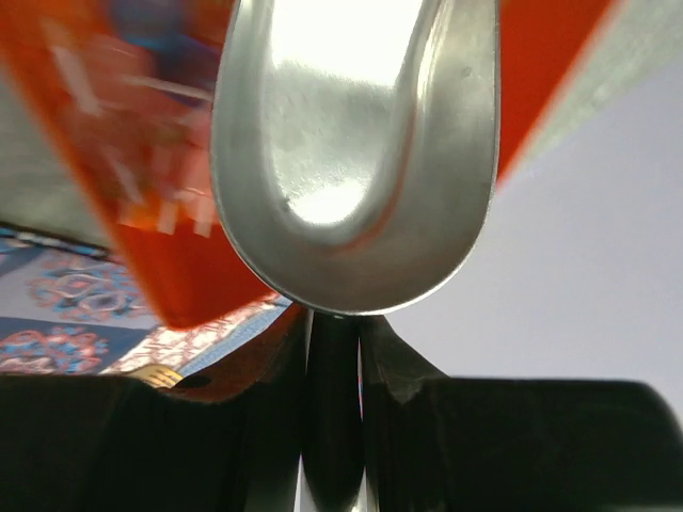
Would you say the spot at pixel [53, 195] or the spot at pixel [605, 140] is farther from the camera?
the spot at pixel [605, 140]
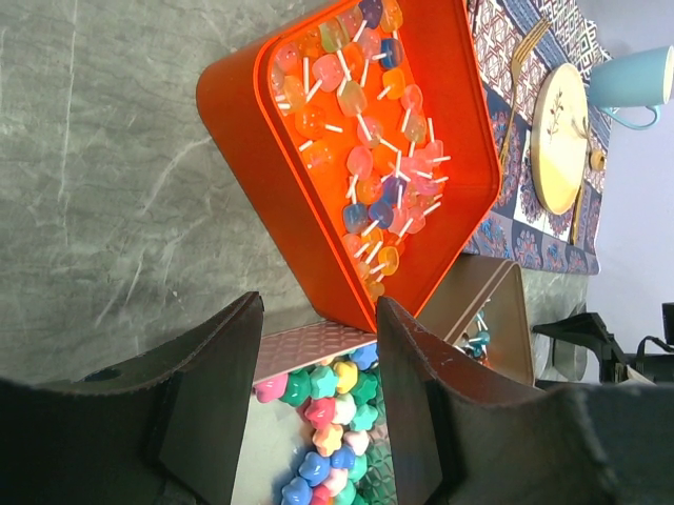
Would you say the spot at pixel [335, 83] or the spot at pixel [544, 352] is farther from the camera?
the spot at pixel [544, 352]
